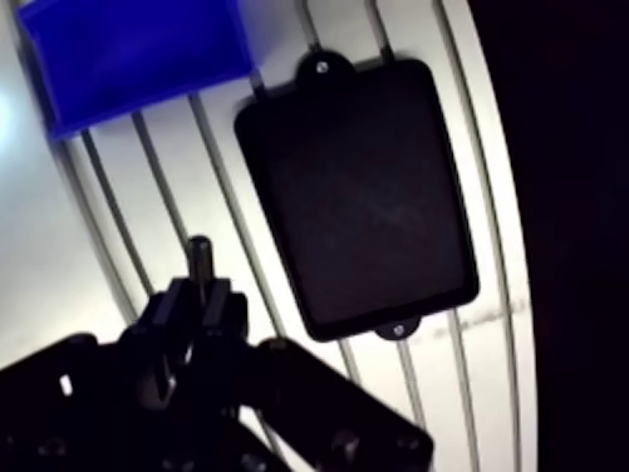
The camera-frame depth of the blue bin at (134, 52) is 0.34 m.
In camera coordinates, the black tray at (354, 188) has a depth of 0.37 m.
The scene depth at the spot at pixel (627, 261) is 1.36 m.
